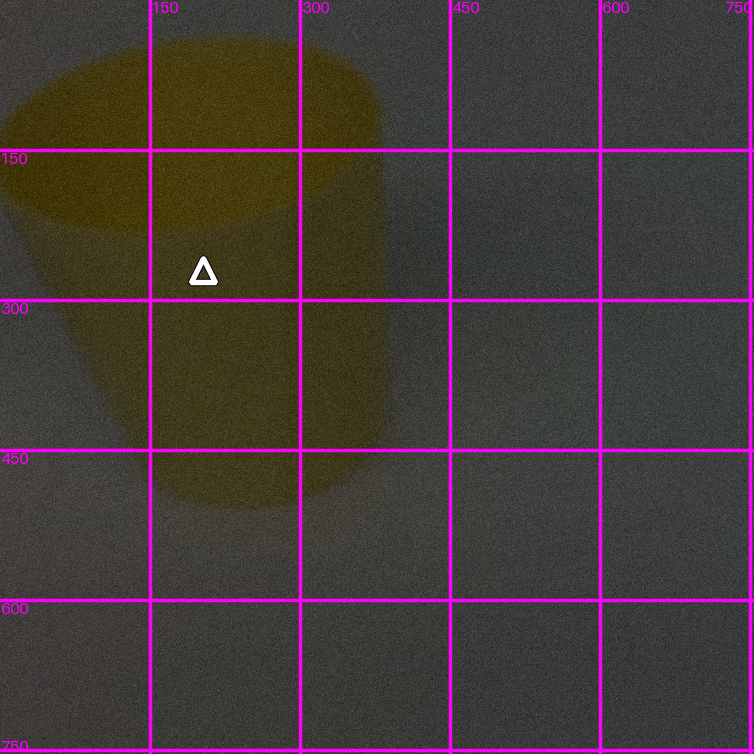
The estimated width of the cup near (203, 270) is 67 millimetres.
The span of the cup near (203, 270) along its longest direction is 102 millimetres.
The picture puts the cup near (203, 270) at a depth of 270 millimetres.
